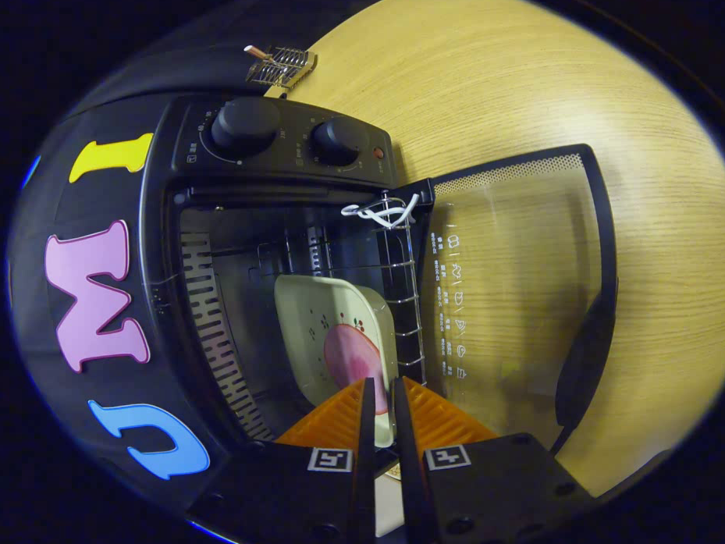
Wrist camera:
Is the black toaster oven at (278, 145) less than 7.2 cm away from where the picture was taken? (Y/N)
N.
